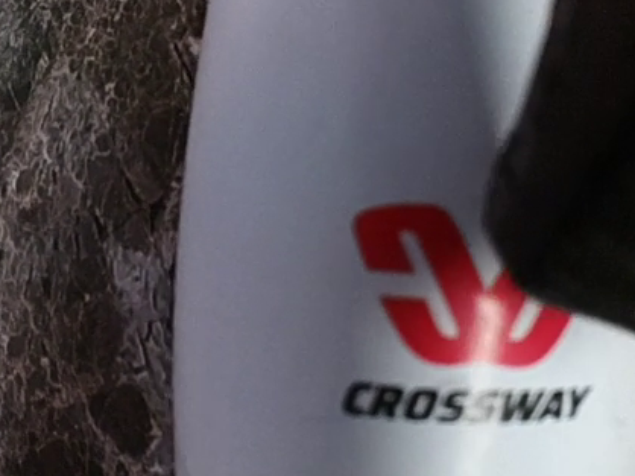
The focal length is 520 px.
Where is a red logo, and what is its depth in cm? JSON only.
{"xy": [485, 312], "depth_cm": 4.8}
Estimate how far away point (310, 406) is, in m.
0.050
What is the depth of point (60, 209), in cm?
10.4
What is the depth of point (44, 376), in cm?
10.4
